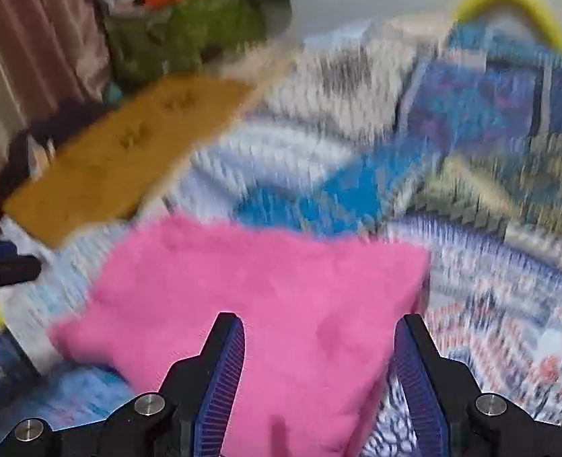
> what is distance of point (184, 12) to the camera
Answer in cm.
Roughly 131.8 cm.
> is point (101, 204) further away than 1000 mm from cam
no
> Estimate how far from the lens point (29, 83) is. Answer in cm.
Close to 136.5 cm.
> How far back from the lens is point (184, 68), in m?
Around 1.474 m.
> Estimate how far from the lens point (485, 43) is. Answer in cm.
The camera is 61.1 cm from point (485, 43).
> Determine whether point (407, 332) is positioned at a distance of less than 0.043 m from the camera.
no
